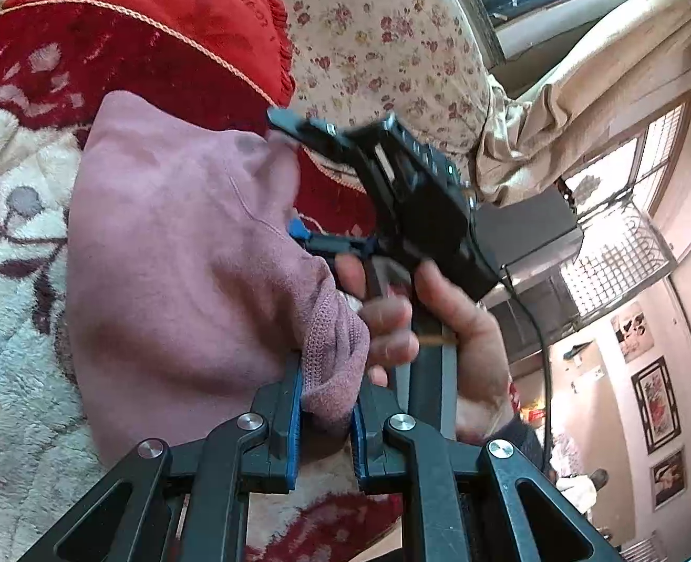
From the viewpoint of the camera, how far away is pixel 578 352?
13.048 feet

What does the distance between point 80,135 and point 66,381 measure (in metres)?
0.175

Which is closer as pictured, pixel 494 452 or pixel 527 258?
pixel 494 452

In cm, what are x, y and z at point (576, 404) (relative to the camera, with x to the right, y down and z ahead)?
(350.3, 181.3, 368.2)

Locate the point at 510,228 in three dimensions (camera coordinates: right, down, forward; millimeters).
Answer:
(638, -200, 1125)

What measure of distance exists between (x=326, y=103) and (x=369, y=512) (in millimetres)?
548

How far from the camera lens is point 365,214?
1.956 ft

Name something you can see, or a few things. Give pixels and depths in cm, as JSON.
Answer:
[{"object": "floral pillow", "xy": [379, 30], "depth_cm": 42.6}]

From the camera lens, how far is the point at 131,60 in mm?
174

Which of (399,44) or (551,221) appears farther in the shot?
(551,221)

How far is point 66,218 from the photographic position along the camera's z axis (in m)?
0.140

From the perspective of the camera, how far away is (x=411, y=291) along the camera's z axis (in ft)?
0.668

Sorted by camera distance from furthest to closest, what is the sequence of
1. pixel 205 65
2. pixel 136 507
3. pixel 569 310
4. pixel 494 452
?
1. pixel 569 310
2. pixel 205 65
3. pixel 494 452
4. pixel 136 507

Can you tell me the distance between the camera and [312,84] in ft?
1.425

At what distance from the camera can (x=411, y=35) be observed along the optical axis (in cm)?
45.2

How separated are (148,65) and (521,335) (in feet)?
9.561

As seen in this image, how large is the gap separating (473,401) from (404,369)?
61mm

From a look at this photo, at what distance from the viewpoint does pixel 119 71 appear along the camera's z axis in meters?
0.169
